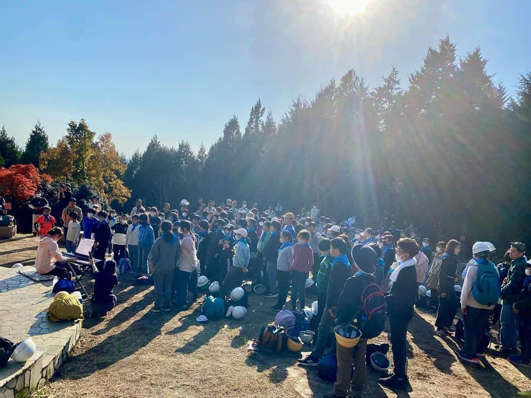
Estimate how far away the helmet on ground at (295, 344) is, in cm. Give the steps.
Endpoints: (286, 344), (303, 344)
Real span ≈ 29.5 cm
Span in the image = 303 − 286 = 17 px
Focal length ≈ 330 px
Depth = focal length × real span ÷ span in the image = 330 × 29.5 ÷ 17 = 572.6 cm
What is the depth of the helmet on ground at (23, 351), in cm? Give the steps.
Endpoints: (13, 360), (33, 340)
Real span ≈ 34.2 cm
Span in the image = √((33 − 13)² + (360 − 340)²) = 28 px
Depth = focal length × real span ÷ span in the image = 330 × 34.2 ÷ 28 = 403.1 cm
